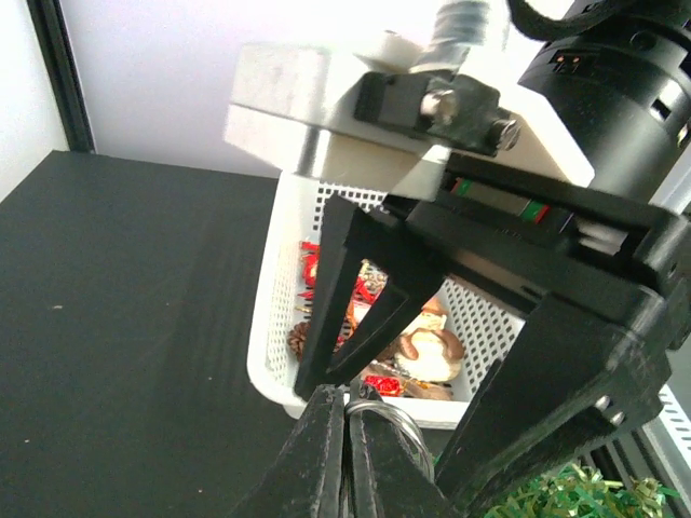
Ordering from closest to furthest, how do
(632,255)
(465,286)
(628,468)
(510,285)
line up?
(632,255), (510,285), (465,286), (628,468)

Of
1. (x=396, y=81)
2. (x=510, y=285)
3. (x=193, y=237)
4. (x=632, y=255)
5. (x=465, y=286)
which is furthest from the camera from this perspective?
(x=193, y=237)

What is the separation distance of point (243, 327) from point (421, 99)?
1.455 feet

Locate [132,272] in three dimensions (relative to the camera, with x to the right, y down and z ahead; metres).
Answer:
(-0.260, 0.013, 0.512)

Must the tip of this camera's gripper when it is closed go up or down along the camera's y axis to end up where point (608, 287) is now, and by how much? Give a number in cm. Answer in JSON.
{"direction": "up", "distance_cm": 2.7}

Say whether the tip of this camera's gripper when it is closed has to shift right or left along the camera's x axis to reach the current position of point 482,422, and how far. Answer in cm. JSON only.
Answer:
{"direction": "right", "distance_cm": 3.2}

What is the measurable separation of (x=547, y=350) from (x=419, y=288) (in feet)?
0.28

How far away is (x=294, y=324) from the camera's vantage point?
1.598 ft

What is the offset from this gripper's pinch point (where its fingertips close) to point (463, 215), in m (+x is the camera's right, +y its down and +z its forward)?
(0.033, -0.047, 0.027)

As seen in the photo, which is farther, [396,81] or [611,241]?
[611,241]

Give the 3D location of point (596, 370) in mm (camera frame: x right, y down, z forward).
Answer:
(52, 23, 88)

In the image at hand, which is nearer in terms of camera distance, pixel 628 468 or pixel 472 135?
pixel 472 135

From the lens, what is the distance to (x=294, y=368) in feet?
1.46

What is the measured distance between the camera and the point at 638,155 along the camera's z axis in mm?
121

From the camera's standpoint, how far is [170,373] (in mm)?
426

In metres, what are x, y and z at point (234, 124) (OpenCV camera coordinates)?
(-0.026, -0.032, 0.099)

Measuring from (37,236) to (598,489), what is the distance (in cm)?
61.8

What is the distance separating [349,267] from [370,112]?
82 mm

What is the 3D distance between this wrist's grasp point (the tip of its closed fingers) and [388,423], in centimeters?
2.4

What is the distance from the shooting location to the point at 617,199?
3.82 inches

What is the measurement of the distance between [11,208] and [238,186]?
30.0cm

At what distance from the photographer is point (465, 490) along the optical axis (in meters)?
0.11

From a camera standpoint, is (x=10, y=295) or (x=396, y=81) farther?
(x=10, y=295)

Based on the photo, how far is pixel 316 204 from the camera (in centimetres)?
58.0

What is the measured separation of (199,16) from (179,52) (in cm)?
6.3

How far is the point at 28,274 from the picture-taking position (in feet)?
1.58

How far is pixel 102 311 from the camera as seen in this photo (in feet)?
1.52
